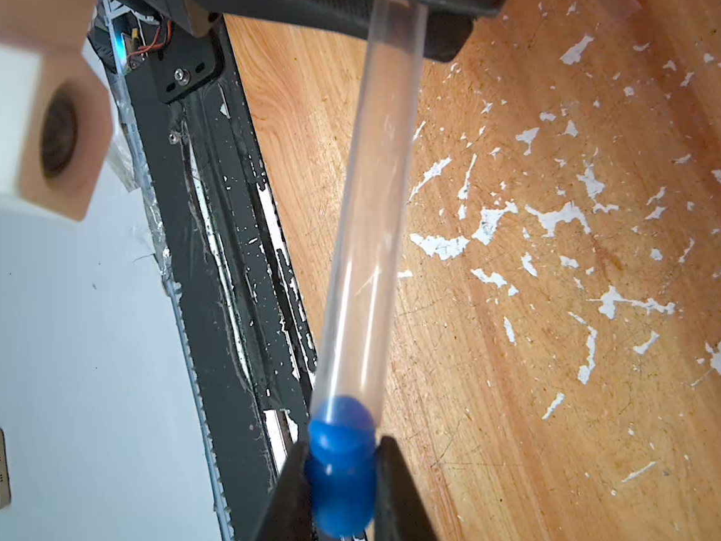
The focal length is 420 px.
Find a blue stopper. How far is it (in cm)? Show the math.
Position in the image: (342, 466)
Opposite edges: (306, 468), (375, 467)
Apparent size = sqrt((375 - 306)^2 + (468 - 467)^2) = 69 px
True size ≈ 1.3 cm
Depth = focal length * true size / apparent size = 420 * 1.3 / 69 = 7.9 cm
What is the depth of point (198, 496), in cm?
35.9
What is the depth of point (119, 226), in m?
0.406
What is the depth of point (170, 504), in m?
0.371
